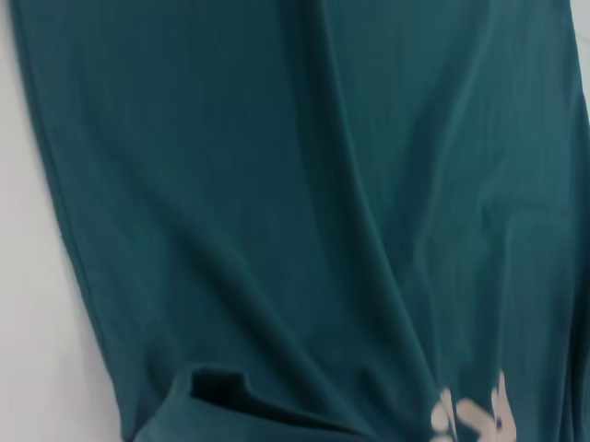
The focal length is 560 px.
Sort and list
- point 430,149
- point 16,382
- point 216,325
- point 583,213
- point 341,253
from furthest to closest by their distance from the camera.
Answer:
point 583,213 > point 430,149 > point 341,253 > point 216,325 > point 16,382

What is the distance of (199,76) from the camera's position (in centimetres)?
25.6

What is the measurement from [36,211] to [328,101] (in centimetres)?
15.9

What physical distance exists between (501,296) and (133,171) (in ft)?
0.867

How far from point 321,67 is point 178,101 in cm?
9.1

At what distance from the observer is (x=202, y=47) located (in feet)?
0.851

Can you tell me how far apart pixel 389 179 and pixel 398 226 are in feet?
0.093

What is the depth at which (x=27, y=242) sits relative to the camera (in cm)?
20.2

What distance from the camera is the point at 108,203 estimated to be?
0.217 metres

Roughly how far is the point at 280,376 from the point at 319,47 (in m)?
0.173

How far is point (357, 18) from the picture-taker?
13.07 inches

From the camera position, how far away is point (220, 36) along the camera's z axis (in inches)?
10.52

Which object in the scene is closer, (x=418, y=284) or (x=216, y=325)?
(x=216, y=325)

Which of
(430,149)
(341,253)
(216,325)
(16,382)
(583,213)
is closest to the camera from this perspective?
(16,382)

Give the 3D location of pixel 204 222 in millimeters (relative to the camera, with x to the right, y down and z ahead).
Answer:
(-36, -1, 237)

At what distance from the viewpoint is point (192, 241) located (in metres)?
0.234

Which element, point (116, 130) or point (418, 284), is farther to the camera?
point (418, 284)

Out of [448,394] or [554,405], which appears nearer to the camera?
[448,394]

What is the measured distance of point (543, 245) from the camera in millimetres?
433

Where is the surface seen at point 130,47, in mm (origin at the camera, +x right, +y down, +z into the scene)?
(-66, -74, 235)

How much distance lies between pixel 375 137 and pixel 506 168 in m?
0.141

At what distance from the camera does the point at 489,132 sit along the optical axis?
16.15 inches

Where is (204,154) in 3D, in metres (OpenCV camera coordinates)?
(-0.038, -0.031, 0.251)
